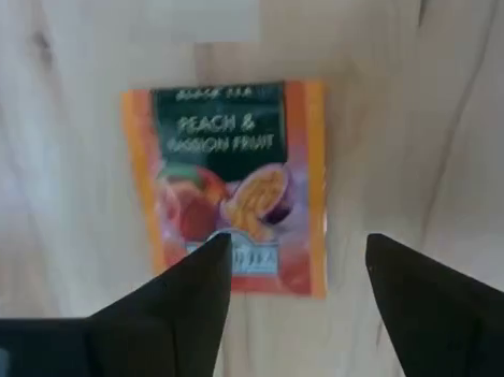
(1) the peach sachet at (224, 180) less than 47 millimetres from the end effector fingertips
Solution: Yep
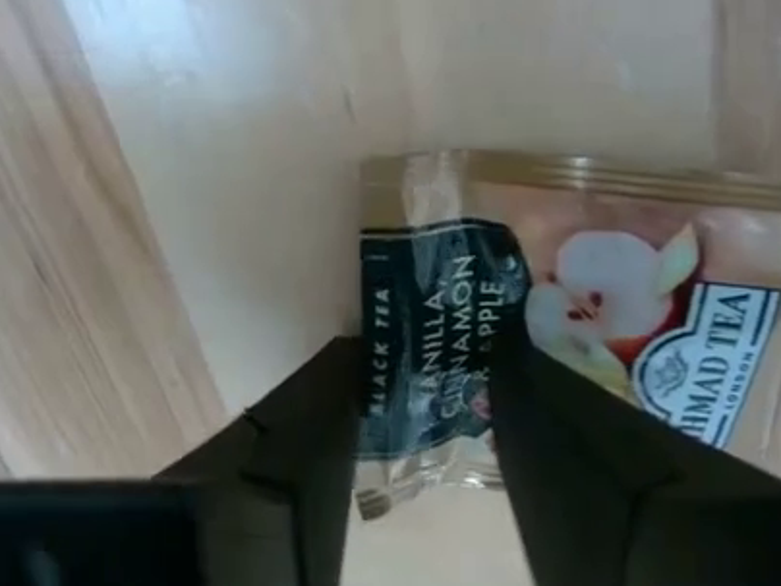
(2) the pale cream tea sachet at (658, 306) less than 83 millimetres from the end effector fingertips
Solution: Yep
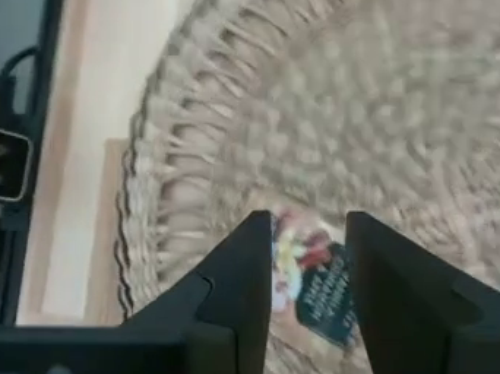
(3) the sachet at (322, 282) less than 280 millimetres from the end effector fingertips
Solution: Yep
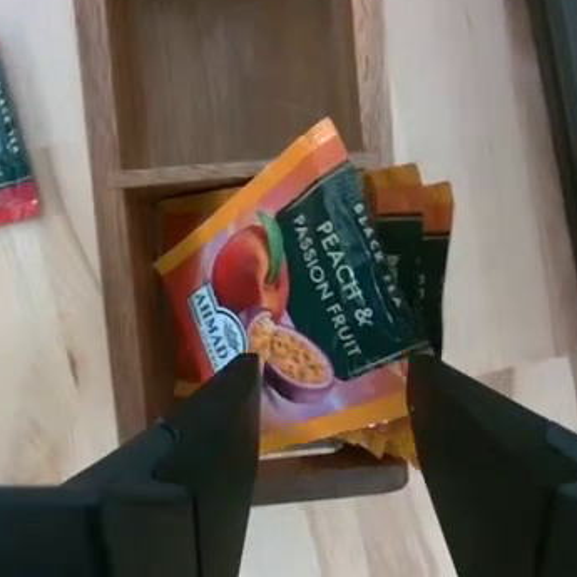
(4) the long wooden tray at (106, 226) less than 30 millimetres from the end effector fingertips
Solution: Nope
